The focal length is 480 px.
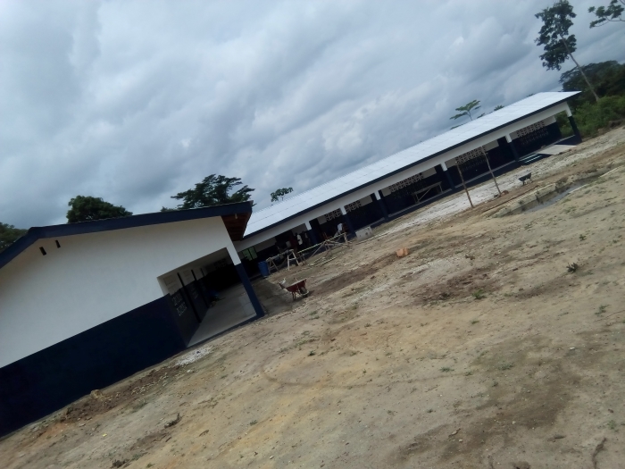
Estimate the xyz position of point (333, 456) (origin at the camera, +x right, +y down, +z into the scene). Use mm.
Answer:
(205, 2170, 4645)

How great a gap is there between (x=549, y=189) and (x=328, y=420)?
13457mm

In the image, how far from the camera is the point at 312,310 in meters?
12.5

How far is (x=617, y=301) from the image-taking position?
216 inches

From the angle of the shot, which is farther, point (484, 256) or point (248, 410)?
point (484, 256)

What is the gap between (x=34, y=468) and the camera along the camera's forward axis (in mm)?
8430

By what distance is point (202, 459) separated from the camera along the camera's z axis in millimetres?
5969

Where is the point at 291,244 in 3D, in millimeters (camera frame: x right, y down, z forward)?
(-1421, 665, 32219)

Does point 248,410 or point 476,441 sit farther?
point 248,410

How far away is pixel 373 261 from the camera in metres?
16.7

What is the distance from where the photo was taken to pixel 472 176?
3428 centimetres

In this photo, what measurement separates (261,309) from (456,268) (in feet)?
20.4

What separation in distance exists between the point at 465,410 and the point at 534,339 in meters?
1.49

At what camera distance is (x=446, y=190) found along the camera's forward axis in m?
33.9

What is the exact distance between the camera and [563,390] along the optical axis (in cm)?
416

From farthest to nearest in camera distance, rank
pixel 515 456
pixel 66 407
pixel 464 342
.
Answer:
pixel 66 407 → pixel 464 342 → pixel 515 456

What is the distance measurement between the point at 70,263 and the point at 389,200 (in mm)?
24466

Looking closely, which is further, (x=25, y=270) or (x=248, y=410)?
(x=25, y=270)

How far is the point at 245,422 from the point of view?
6.62 meters

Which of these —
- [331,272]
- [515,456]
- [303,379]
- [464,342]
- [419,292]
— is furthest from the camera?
[331,272]

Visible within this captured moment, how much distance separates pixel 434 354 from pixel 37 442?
8.89 metres

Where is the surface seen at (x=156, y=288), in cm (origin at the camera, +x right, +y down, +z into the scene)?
(-426, 149, 1302)

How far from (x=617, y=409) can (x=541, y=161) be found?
2994 centimetres
